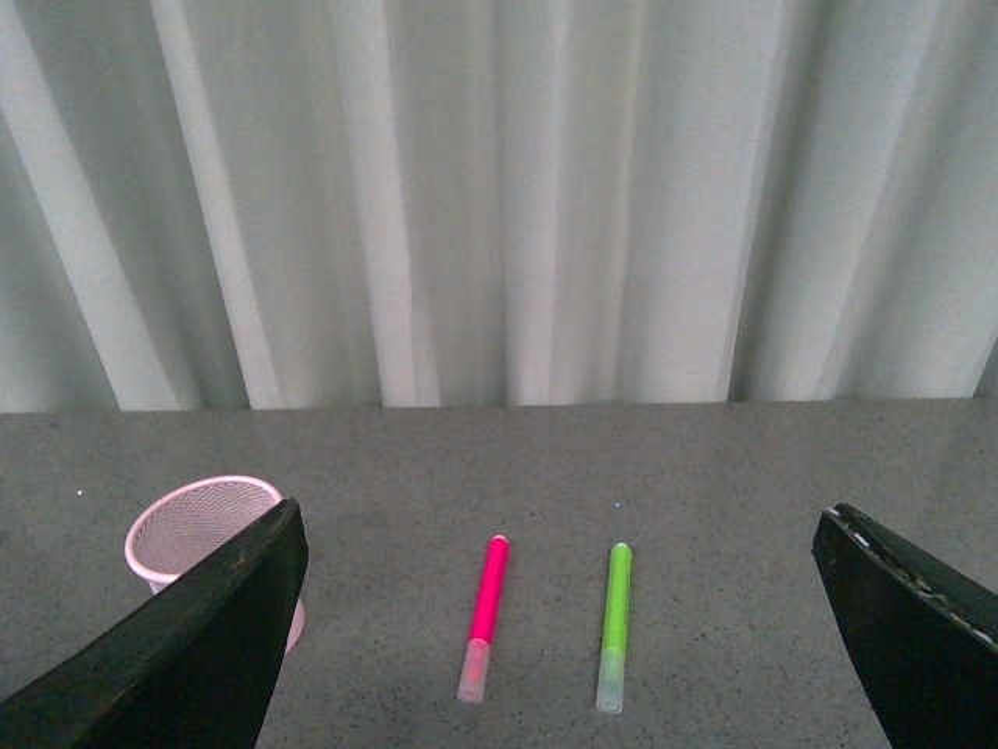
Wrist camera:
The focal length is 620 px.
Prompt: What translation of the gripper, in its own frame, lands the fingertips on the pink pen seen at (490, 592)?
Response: The hand-frame displacement from the fingertips to the pink pen seen at (490, 592) is 1.5 centimetres left, 27.8 centimetres down and 22.9 centimetres forward.

